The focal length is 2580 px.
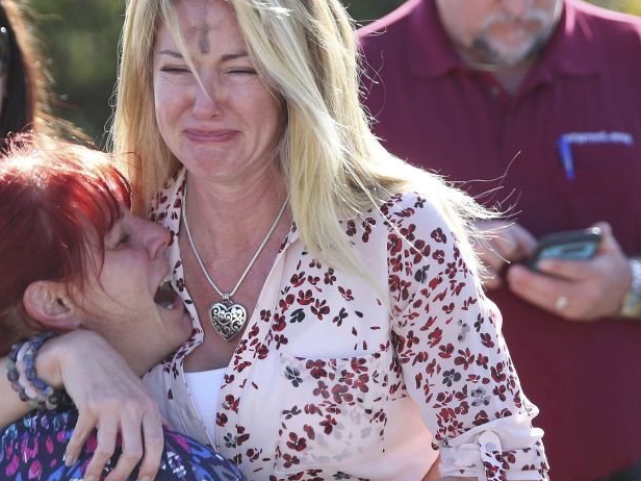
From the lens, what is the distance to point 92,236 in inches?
180

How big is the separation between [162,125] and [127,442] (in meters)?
0.81

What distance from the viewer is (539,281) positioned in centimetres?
640

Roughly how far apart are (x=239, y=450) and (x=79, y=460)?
0.46 m

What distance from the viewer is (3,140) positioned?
20.9ft

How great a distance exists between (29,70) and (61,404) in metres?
2.34

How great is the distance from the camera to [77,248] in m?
4.50

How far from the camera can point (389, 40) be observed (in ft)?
23.2

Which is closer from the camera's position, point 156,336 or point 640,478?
point 156,336

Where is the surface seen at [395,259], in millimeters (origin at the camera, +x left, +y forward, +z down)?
(-133, 4565, 34)

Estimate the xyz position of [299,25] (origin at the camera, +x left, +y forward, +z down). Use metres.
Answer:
(0.04, 4.63, -0.39)

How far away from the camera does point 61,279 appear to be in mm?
4466

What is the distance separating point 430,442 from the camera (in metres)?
4.82

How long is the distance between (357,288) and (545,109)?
7.72 ft

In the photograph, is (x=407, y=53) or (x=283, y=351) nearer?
(x=283, y=351)

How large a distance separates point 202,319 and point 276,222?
0.24m

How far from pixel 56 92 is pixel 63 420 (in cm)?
917

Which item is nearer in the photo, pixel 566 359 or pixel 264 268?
pixel 264 268

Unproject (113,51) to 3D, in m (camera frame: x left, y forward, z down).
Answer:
(1.07, 13.29, -0.98)

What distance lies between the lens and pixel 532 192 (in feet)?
22.1

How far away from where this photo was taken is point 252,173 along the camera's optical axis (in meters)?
4.88
